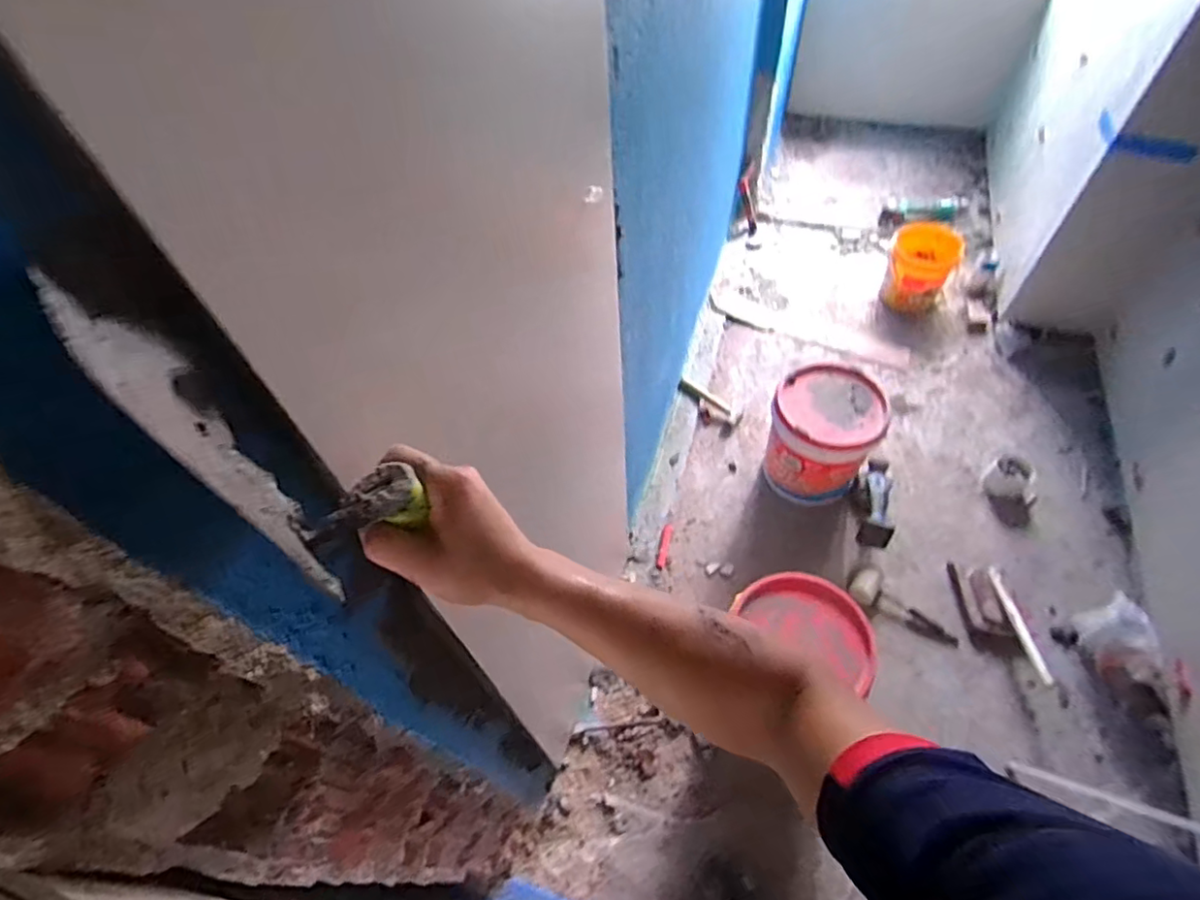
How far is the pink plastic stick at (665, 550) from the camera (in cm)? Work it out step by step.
Endpoints: (668, 523), (660, 571)
Actual span ≈ 14.6 cm
Span in pixels = √((668 − 660)² + (571 − 523)²) = 49 px
Focal length ≈ 600 px
Depth = focal length × actual span / span in pixels = 600 × 14.6 / 49 = 178.8 cm
